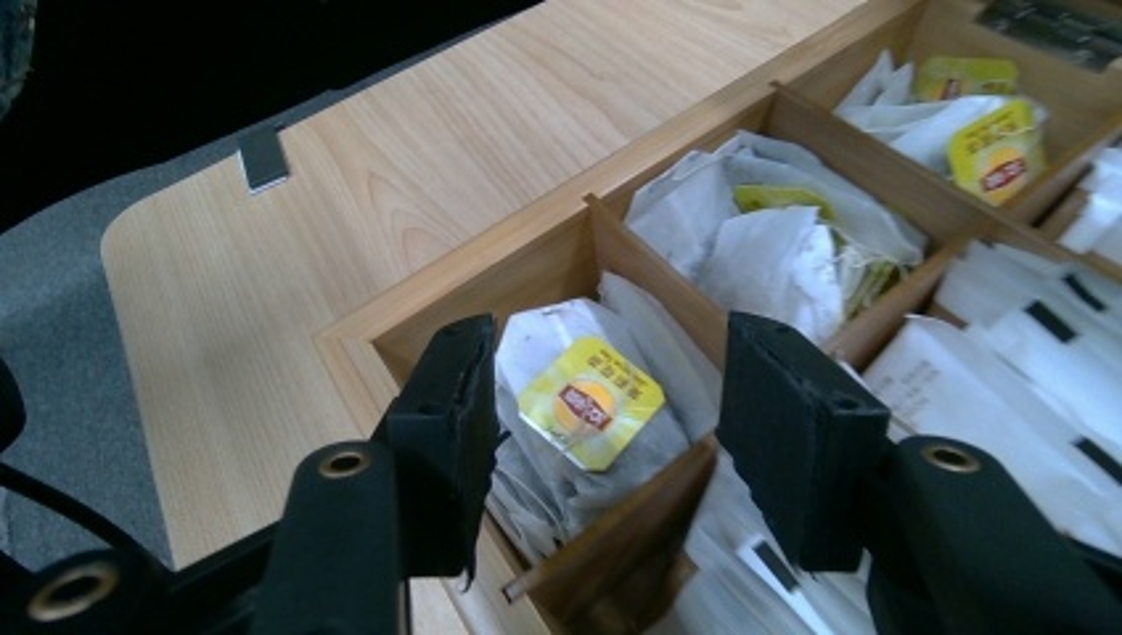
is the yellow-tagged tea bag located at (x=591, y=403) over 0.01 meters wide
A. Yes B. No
A.
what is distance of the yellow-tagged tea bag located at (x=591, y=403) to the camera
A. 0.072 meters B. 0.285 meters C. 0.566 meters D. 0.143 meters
D.
